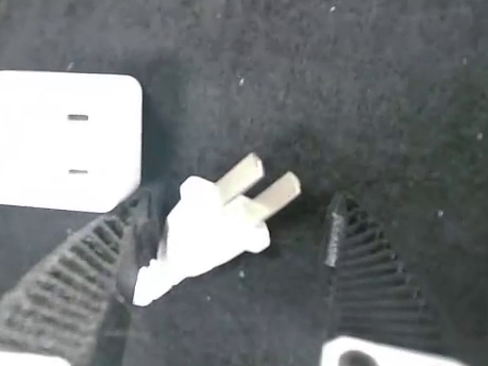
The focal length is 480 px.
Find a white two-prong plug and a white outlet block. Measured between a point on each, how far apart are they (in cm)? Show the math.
White two-prong plug: pixel (219, 220), depth ≈ 11.5 cm
White outlet block: pixel (27, 140), depth ≈ 10.4 cm
Offset in the image plane ≈ 4.6 cm
Depth offset = 11.5 − 10.4 = 1.1 cm
Straight-line distance = √(offset in the image plane² + depth offset²) = √(4.6² + 1.1²) = 4.7 cm
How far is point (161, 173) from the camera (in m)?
0.12
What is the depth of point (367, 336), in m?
0.08
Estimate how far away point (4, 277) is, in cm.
13.2
